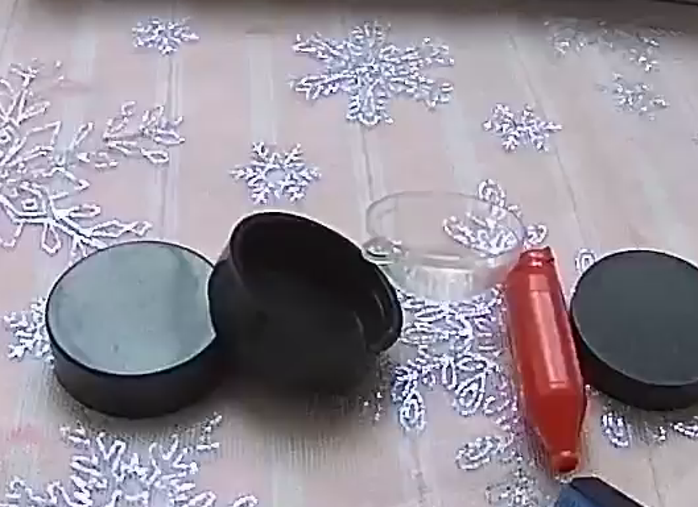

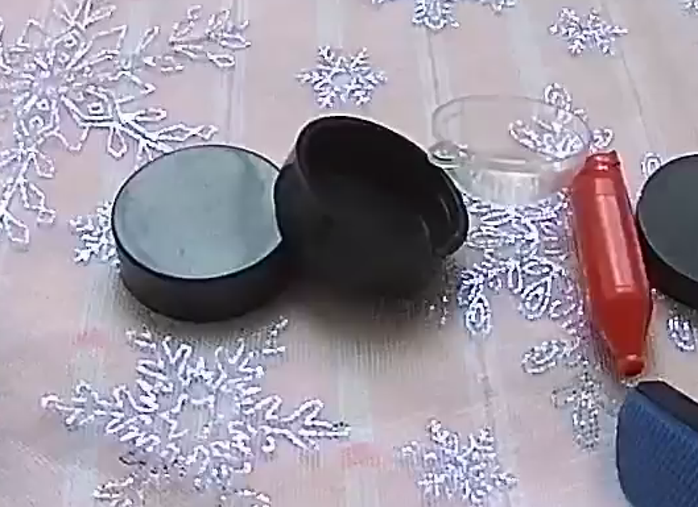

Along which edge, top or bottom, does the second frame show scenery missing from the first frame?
bottom

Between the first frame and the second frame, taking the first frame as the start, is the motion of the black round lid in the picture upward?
yes

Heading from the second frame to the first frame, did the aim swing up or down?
up

